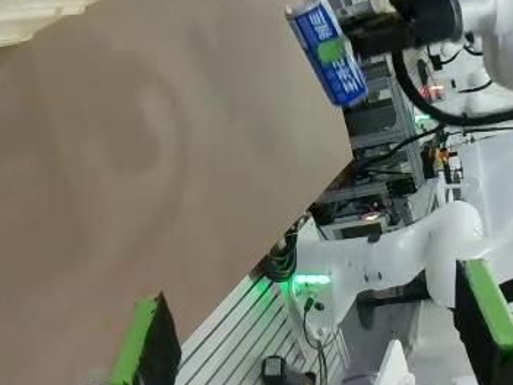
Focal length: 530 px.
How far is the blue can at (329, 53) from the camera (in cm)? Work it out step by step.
True span ≈ 13.6 cm
Edge pixels: (302, 1), (355, 103)
Span in the image = √((355 - 302)² + (103 - 1)²) = 115 px
Distance = focal length × true span / span in the image = 530 × 13.6 / 115 = 62.7 cm
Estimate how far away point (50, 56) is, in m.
0.45
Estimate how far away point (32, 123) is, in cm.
41.8
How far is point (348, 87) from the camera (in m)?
0.62
